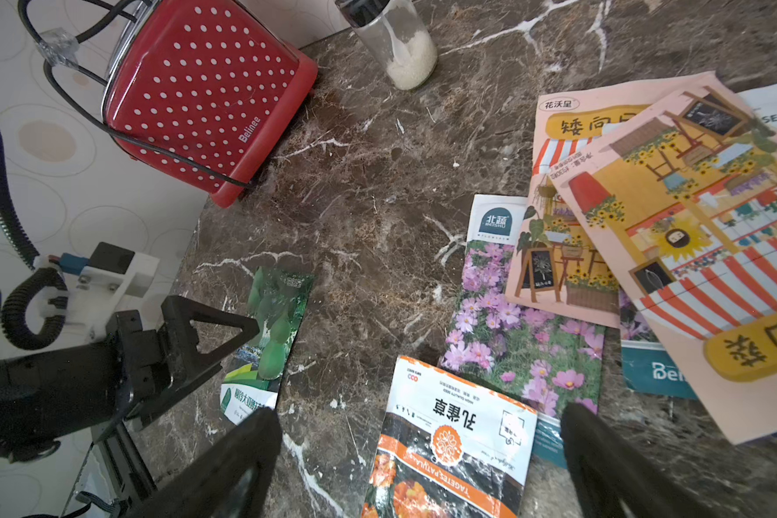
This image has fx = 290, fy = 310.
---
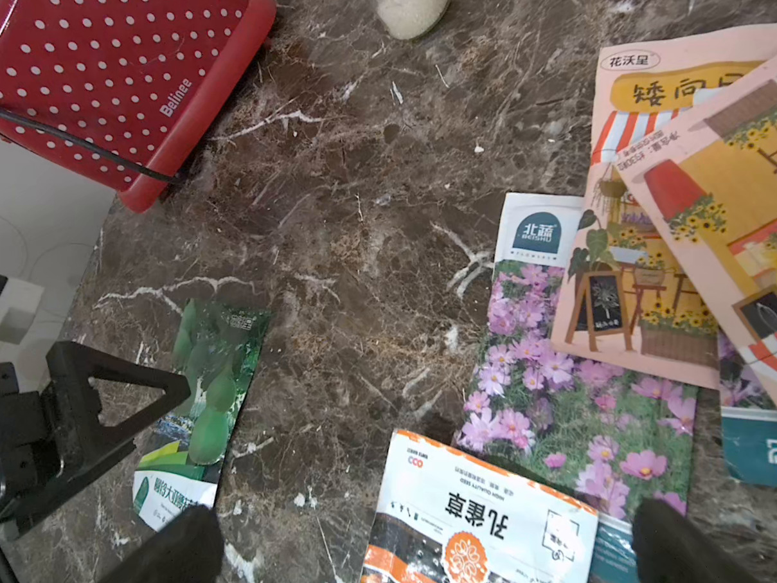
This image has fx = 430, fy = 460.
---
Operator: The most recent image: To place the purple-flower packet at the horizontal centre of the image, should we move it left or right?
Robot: Left.
